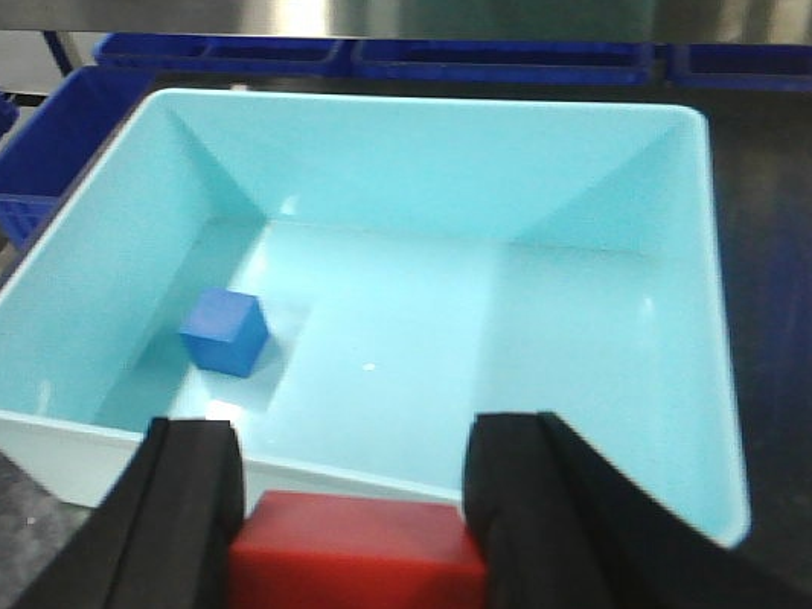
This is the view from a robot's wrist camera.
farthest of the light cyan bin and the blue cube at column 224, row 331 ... blue cube
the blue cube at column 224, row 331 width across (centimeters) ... 5.2
